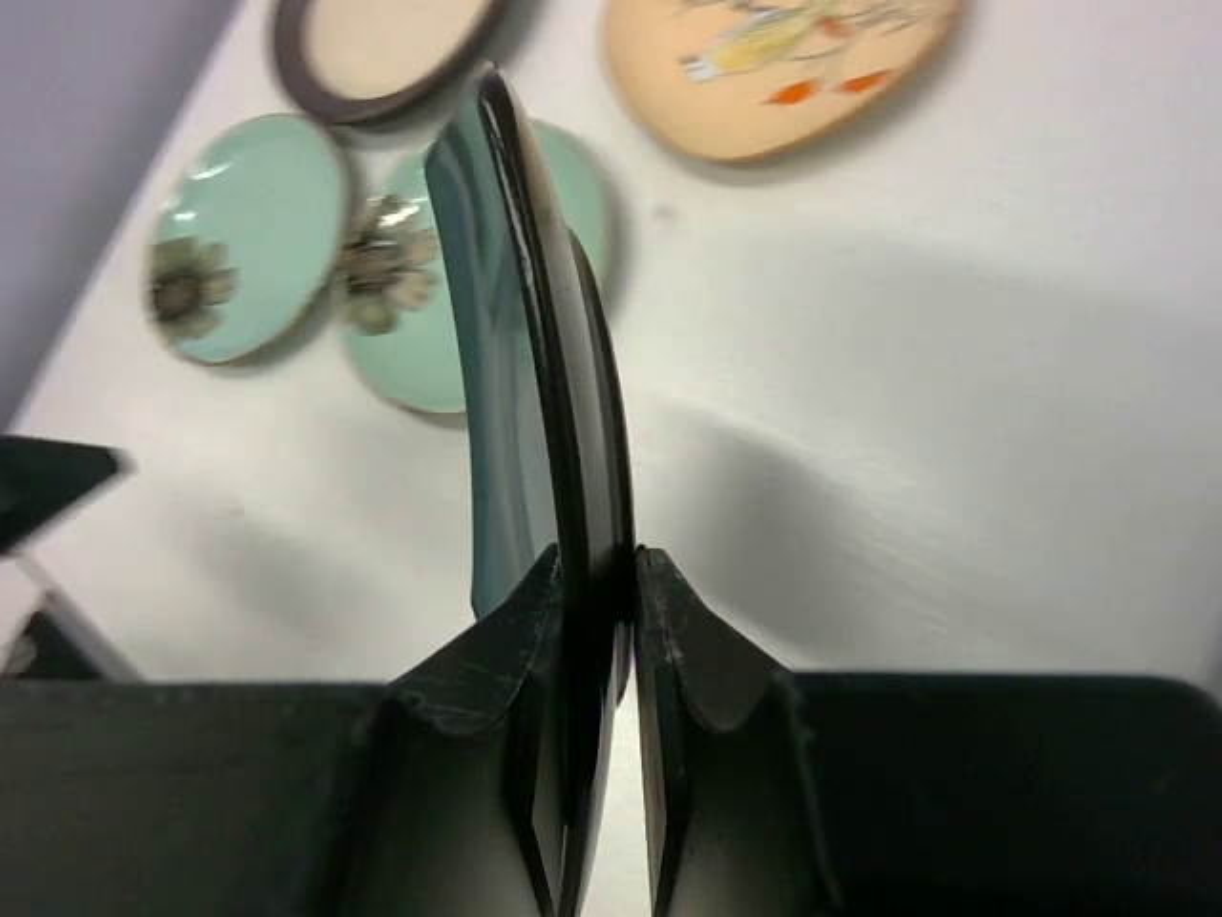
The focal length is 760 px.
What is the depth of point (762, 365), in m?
0.398
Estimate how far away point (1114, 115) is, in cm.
35.7
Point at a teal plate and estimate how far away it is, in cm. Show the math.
Location: (249, 234)
Edges: (170, 346), (325, 132)
Size in pixels = sqrt((325 - 170)^2 + (346 - 132)^2) = 264 px
True size ≈ 19.6 cm
Depth = focal length * true size / size in pixels = 760 * 19.6 / 264 = 56.4 cm
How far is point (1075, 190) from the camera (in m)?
0.357
